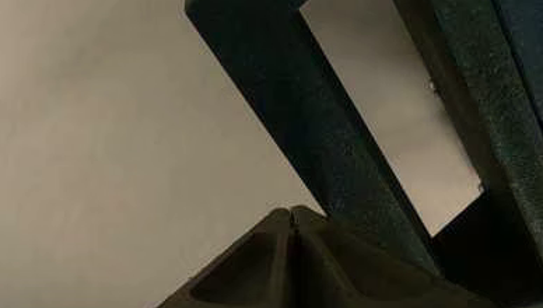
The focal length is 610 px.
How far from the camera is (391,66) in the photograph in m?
0.215

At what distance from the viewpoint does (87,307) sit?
0.893 feet

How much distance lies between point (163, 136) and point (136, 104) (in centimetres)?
1.6

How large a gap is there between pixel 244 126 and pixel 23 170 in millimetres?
86

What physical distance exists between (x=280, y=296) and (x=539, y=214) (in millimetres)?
79

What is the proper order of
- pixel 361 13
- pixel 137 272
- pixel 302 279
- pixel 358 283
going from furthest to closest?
pixel 137 272 > pixel 361 13 > pixel 302 279 > pixel 358 283

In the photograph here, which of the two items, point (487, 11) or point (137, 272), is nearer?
point (487, 11)

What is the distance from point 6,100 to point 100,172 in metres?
0.044

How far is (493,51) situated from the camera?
4.66 inches

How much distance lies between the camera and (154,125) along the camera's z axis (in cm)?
22.2

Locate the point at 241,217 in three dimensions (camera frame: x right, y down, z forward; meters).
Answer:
(-0.012, 0.026, 0.250)

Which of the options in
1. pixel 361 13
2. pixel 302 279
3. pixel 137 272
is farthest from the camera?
pixel 137 272

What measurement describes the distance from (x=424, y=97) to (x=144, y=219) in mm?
120

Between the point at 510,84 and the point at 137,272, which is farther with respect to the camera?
the point at 137,272

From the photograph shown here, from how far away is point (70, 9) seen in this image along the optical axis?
0.194 metres

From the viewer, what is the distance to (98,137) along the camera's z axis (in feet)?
0.730

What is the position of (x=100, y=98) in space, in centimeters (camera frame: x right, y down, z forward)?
(-6.1, -2.0, 21.3)

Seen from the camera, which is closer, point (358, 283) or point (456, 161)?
point (358, 283)

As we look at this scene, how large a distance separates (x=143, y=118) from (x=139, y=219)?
0.158 feet

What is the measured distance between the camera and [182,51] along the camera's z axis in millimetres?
206

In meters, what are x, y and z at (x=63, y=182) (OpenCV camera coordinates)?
(-0.080, 0.011, 0.233)

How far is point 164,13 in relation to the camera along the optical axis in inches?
7.76

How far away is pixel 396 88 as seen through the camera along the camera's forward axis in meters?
0.221
